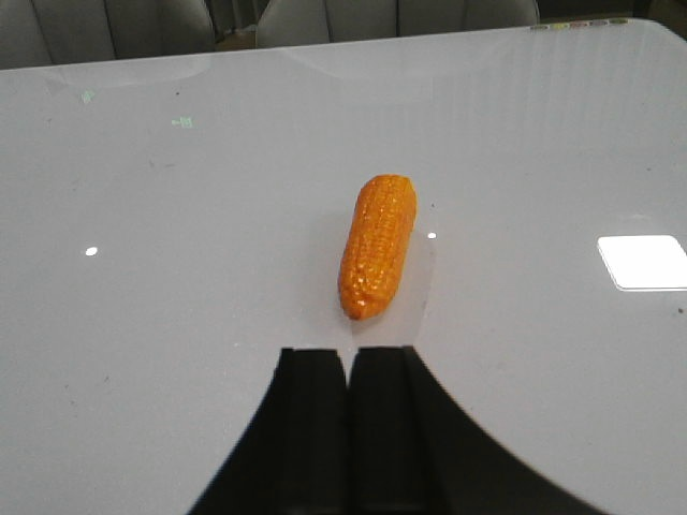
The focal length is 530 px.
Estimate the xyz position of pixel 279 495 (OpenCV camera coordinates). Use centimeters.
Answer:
(-0.8, 3.2, 6.8)

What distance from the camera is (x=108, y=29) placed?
1137 millimetres

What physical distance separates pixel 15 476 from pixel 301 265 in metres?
0.209

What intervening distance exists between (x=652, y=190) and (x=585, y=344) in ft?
0.625

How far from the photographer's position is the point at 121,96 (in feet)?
2.411

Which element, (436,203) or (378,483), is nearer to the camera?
(378,483)

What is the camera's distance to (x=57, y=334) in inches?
13.89

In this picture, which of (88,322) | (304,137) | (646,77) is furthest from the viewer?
(646,77)

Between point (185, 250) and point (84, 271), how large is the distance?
0.076 metres

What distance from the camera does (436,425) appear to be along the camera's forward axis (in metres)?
0.080

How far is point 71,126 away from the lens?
2.173ft

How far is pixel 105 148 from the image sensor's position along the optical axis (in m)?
0.597

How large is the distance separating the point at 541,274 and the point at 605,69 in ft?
1.356

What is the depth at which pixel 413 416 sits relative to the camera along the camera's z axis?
0.087 metres

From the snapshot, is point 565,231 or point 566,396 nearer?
point 566,396

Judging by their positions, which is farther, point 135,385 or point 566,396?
point 135,385

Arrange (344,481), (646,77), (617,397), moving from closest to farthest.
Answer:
(344,481) < (617,397) < (646,77)

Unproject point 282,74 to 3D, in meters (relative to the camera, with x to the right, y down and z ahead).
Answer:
(-0.080, -0.240, 0.746)

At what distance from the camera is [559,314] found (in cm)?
32.6

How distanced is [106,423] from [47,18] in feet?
3.579

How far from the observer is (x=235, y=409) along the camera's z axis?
29.2 cm

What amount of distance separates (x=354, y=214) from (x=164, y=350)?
0.508 feet

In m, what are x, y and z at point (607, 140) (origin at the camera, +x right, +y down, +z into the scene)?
(0.251, -0.099, 0.501)
